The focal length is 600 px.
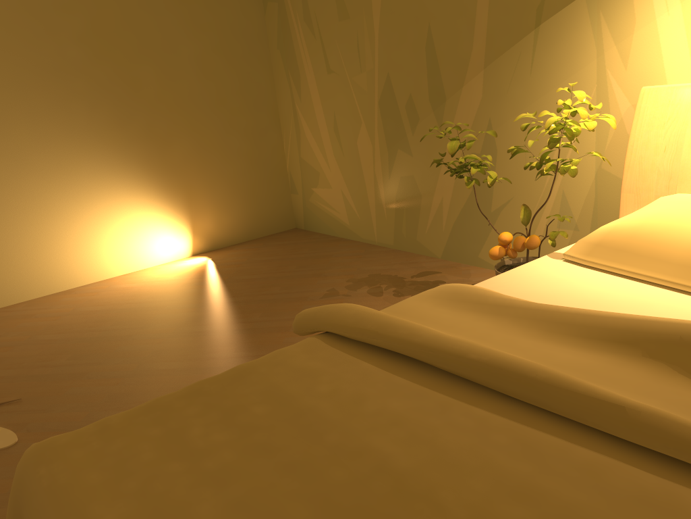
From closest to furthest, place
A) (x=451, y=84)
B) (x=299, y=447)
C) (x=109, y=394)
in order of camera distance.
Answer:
(x=299, y=447)
(x=109, y=394)
(x=451, y=84)

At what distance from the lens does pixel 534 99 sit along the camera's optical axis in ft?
8.95

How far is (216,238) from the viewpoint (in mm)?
4393

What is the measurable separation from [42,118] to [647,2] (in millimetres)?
3255

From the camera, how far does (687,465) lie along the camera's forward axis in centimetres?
90

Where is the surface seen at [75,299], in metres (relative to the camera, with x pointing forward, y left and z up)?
(3.60, 1.62, -0.24)

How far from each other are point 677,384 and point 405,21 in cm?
263

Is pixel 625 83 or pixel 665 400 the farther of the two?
pixel 625 83

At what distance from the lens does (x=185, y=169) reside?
4.18 metres

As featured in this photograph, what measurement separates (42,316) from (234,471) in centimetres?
279

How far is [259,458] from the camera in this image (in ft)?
3.45

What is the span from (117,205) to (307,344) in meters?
2.88

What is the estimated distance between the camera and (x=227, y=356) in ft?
8.31

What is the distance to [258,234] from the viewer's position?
459cm

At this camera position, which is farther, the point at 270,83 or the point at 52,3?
the point at 270,83

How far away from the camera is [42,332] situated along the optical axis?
122 inches

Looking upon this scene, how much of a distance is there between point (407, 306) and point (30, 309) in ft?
9.01

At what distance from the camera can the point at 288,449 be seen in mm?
1063

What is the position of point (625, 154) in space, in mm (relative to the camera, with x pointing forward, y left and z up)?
(2450, -1145, 430)

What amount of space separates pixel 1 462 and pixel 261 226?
285 centimetres

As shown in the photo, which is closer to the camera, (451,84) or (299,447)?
(299,447)

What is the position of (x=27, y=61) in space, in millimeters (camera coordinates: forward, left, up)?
(3510, 1866, 1162)

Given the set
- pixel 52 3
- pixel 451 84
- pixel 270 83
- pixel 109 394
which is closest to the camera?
pixel 109 394
